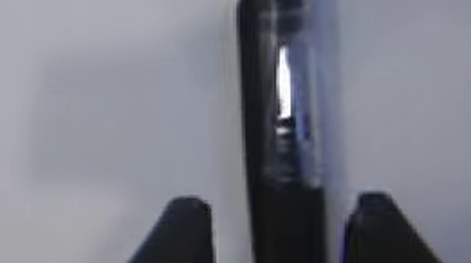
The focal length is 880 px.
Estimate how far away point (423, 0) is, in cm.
15.5
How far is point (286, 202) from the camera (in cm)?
14.8
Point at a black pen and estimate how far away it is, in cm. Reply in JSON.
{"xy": [273, 11], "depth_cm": 15.0}
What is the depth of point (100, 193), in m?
0.157
